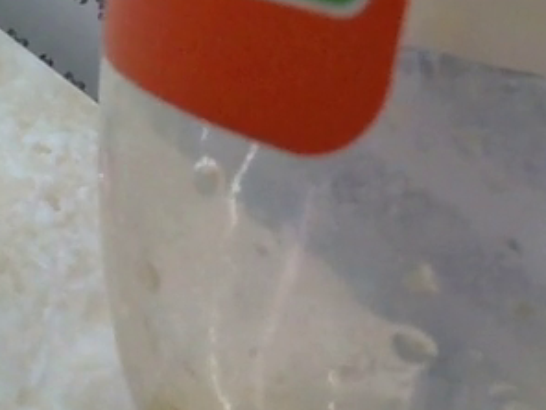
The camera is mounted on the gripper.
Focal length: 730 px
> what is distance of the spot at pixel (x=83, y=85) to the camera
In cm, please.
Looks like 66.0 cm.
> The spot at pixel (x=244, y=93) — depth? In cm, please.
I'd estimate 5.3 cm.
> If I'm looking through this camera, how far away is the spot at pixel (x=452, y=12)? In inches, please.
Its depth is about 1.8 in.
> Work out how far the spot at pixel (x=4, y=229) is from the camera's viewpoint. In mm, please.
Looks like 491 mm.
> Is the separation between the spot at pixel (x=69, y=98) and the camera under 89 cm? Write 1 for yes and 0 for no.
1
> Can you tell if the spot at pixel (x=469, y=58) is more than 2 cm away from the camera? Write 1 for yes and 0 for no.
1
